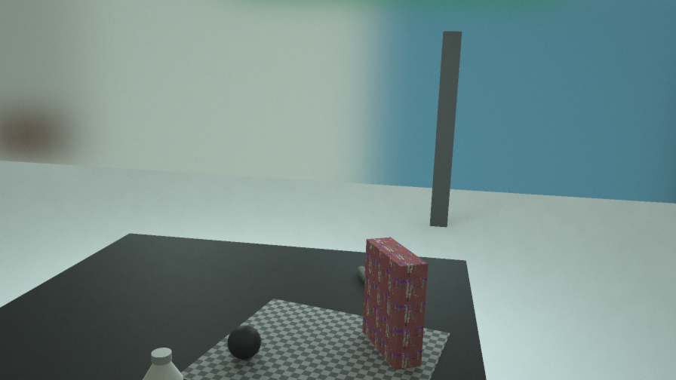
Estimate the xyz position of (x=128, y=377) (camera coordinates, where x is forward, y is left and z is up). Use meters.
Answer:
(1.085, 0.395, -0.353)

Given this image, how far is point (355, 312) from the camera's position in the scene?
1392mm

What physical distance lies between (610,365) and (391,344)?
1.669 meters

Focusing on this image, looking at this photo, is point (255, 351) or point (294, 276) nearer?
point (255, 351)

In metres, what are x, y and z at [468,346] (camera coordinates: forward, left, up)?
(1.243, -0.281, -0.338)

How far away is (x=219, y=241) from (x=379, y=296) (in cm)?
84.1

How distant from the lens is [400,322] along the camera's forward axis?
1.114 metres

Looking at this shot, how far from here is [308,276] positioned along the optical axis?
63.42 inches

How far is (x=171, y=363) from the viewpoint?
0.881 metres

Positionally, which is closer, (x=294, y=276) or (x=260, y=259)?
(x=294, y=276)

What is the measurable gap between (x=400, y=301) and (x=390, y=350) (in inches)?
4.68

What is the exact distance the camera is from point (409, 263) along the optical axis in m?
1.102

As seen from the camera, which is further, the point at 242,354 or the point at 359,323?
the point at 359,323

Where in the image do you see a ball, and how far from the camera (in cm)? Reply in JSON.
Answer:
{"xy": [244, 342], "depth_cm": 112.7}

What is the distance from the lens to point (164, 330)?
1272 mm

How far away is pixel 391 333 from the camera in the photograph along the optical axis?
3.746 ft

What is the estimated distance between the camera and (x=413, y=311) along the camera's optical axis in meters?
1.119

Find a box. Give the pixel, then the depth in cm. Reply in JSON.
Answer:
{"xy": [394, 301], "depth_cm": 111.8}

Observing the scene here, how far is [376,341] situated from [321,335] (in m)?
0.130
